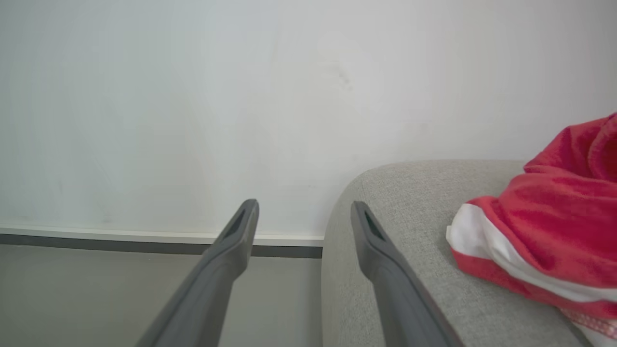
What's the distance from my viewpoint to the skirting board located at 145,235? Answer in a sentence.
The camera is 57.0 centimeters from the skirting board located at 145,235.
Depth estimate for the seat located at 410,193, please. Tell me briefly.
Depth: 24.0 centimeters.
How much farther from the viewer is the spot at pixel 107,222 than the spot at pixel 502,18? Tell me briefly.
22.8 centimeters farther.
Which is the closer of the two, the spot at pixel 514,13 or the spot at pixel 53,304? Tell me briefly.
Looks like the spot at pixel 514,13.
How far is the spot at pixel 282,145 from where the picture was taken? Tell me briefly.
Estimated at 45.4 centimeters.
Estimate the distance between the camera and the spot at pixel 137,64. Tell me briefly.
Roughly 38.2 centimeters from the viewpoint.
